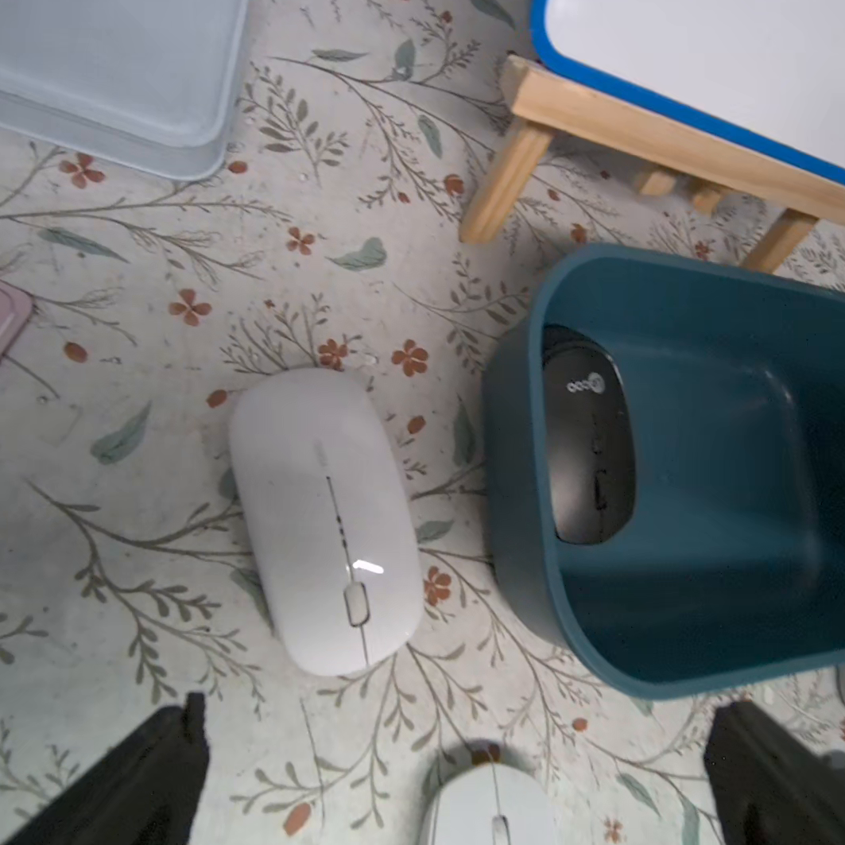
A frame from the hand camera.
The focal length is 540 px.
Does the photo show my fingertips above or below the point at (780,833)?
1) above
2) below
1)
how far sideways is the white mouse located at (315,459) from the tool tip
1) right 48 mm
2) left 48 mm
2)
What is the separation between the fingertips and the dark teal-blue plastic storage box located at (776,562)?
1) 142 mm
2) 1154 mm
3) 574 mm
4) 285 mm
4)
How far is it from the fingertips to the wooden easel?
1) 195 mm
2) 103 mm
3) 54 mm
1)
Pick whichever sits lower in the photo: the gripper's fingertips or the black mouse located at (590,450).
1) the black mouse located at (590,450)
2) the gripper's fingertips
2)
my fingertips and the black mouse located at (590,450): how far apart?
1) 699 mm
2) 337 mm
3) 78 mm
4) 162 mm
4)
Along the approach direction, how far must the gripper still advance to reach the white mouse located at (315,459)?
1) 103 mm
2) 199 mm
1)
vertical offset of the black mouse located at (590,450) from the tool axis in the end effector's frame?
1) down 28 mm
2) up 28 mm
1)
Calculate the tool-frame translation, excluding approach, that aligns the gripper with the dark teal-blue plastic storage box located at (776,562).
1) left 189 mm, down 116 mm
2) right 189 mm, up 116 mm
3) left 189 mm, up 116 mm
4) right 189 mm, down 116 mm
4)
